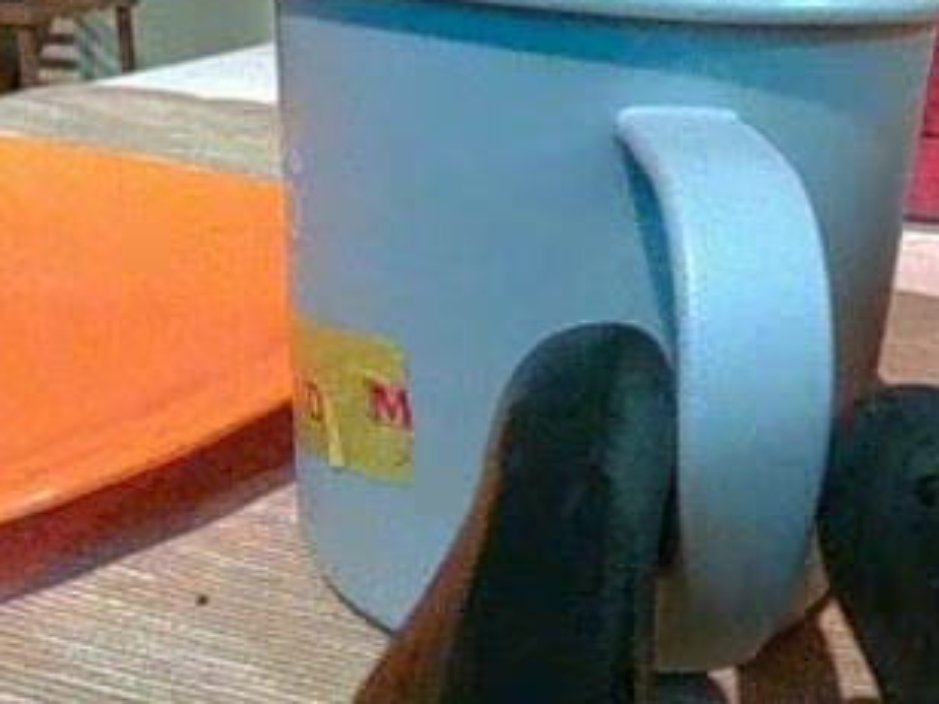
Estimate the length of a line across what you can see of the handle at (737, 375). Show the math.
Real span ~ 5.0 cm
Edges: (714, 110), (761, 644)
Span in pixels = sqrt((761 - 714)**2 + (644 - 110)**2) = 536 px
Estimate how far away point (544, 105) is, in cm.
12.1
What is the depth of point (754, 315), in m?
0.10
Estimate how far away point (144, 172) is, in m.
0.28
